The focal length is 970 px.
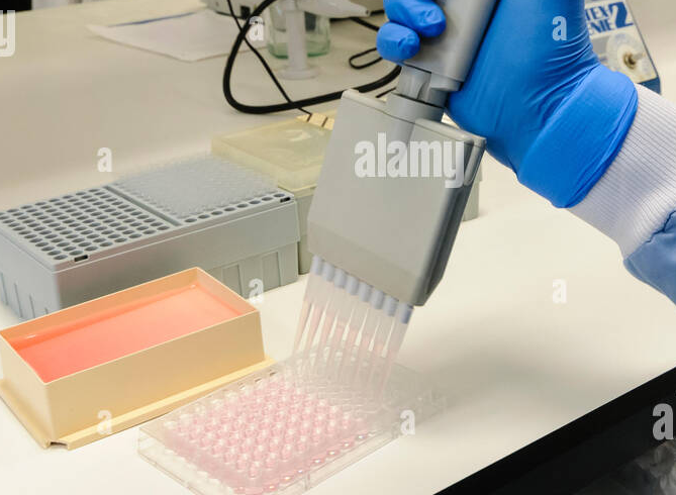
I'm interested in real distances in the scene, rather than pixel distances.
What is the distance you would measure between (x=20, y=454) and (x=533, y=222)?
1.78 feet

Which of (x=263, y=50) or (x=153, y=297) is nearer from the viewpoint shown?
(x=153, y=297)

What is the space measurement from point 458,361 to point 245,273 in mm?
211

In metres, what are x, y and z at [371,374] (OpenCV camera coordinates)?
(0.02, 0.09, 0.71)

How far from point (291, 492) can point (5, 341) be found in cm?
25

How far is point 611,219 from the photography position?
670mm

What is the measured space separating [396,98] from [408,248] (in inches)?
4.1

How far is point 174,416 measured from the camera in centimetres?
68

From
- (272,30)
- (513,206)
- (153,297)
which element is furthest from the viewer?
(272,30)

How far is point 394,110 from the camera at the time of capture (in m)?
0.65

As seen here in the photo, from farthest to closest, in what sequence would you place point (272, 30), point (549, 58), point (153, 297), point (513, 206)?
point (272, 30), point (513, 206), point (153, 297), point (549, 58)

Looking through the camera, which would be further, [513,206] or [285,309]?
[513,206]

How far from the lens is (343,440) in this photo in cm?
65

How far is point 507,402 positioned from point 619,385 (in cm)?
9

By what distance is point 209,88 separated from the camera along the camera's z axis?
144 centimetres

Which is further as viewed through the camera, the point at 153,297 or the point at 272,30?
the point at 272,30

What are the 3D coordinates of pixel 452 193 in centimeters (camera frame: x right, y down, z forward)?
(7, -3, 61)

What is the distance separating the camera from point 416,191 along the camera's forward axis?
63 cm

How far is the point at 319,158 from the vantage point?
916 millimetres

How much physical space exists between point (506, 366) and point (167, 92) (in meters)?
0.85

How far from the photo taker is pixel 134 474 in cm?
64

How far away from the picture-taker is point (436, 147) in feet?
2.06

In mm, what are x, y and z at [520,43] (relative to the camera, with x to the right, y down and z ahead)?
(128, -142, 664)
